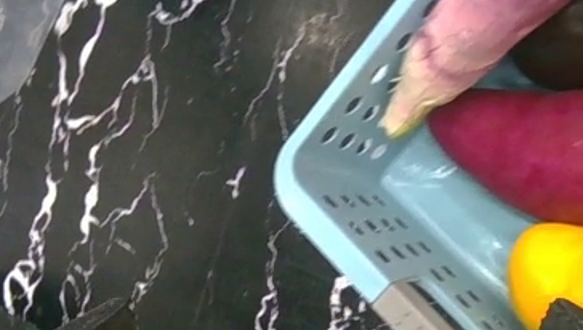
| estimated 3D distance, the spot at (399,141) to the spot at (144,84) | 16.3 cm |
| the spot at (399,141) range from camera | 31.8 cm |
| lens-to-spot at (144,84) distance | 40.7 cm |
